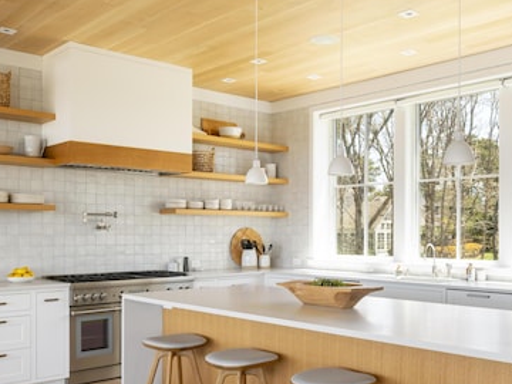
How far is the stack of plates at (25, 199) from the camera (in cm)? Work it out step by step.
Opposite edges: (9, 198), (45, 198)
Real size ~ 29.8 cm
Size in the image = 45 - 9 = 36 px
Focal length ~ 610 px
Depth = focal length * real size / size in the image = 610 * 29.8 / 36 = 504.9 cm
